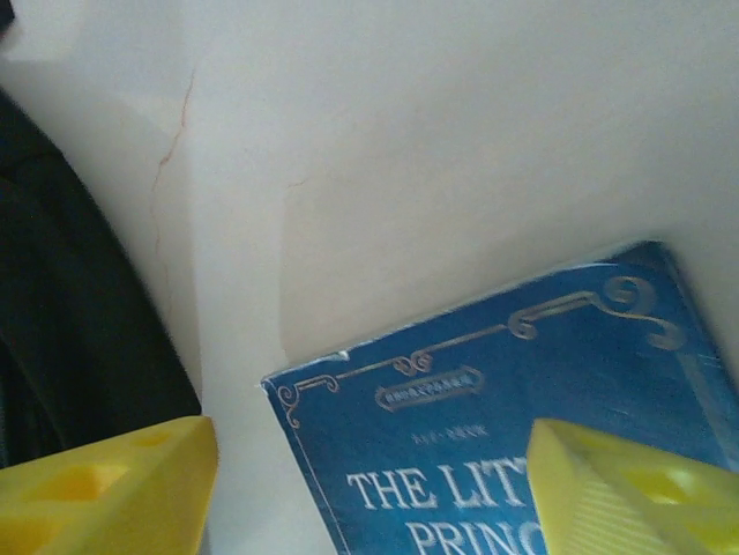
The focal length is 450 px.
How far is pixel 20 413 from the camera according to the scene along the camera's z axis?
0.582 feet

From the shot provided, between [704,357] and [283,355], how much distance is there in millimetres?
139

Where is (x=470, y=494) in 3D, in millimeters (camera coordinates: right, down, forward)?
(31, 64, 132)

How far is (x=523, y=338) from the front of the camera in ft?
0.36

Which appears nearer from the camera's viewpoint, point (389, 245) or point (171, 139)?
point (389, 245)

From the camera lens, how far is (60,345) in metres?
0.18

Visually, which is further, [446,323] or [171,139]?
[171,139]

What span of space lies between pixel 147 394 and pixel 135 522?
0.15 metres

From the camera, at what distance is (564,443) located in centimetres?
7.8

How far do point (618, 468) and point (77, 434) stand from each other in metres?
0.19

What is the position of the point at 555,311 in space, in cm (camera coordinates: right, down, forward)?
(4.4, 0.8, 10.4)

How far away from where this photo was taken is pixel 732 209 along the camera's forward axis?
94 millimetres

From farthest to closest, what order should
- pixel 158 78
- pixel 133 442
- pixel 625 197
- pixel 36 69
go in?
pixel 36 69
pixel 158 78
pixel 625 197
pixel 133 442

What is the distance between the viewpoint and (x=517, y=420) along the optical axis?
0.384ft

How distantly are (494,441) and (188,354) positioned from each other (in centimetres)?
15.8

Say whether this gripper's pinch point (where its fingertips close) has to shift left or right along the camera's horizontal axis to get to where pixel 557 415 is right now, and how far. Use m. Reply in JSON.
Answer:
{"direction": "right", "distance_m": 0.045}

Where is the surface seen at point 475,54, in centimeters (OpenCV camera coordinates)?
(2.8, -5.7, 11.6)

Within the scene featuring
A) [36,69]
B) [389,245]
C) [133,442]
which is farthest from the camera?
[36,69]

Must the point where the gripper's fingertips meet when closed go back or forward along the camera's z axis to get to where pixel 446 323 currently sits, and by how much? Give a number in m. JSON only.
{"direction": "forward", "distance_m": 0.029}

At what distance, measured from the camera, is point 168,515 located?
7.3 centimetres

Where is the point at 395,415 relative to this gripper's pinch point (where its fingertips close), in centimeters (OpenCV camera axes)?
(0.8, 1.0, 4.8)

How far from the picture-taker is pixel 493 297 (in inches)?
4.44

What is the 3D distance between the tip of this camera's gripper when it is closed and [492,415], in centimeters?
4.3

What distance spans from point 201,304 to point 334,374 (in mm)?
87

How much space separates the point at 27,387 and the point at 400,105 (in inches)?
7.06

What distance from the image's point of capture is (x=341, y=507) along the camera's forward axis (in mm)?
169

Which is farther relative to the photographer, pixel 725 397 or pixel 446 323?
pixel 446 323
